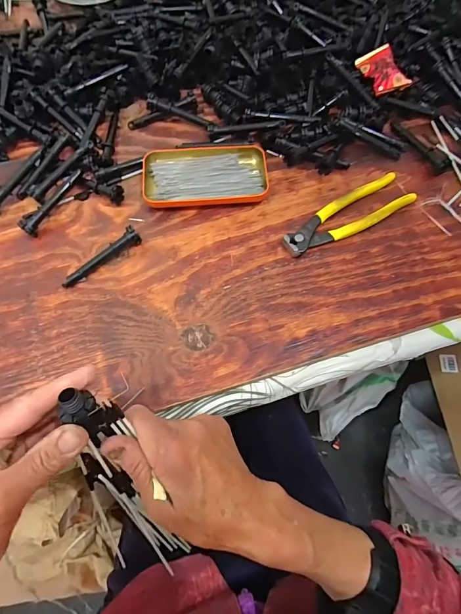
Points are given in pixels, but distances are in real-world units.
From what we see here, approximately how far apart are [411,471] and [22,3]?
3.939 ft

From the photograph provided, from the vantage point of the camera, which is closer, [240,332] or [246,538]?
[246,538]

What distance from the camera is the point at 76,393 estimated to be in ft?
0.79

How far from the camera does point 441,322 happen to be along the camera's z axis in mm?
386

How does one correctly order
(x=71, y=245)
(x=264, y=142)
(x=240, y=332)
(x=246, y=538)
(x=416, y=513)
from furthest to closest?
(x=416, y=513) → (x=264, y=142) → (x=71, y=245) → (x=240, y=332) → (x=246, y=538)

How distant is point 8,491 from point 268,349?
0.24 m

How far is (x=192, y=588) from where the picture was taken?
0.43 metres

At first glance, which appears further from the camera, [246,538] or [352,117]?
[352,117]

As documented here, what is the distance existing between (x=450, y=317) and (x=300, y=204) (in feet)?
0.68

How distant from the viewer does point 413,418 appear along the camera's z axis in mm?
920

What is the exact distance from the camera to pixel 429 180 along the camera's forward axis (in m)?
0.46

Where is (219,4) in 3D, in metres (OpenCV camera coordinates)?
(-0.017, -0.458, 0.555)

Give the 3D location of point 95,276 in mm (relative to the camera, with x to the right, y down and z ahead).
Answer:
(-146, -33, 398)

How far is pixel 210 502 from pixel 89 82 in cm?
50.7

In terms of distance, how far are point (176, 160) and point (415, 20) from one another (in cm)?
42.8

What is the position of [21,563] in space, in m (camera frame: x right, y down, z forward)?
(-0.390, 0.480, 0.686)

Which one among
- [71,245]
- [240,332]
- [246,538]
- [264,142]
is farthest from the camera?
[264,142]

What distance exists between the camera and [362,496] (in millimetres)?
1046

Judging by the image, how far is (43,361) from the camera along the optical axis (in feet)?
1.19

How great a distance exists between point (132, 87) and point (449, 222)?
17.31 inches

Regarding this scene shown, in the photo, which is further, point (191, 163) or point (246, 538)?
point (191, 163)

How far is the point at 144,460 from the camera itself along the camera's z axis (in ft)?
0.85

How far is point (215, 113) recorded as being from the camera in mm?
487
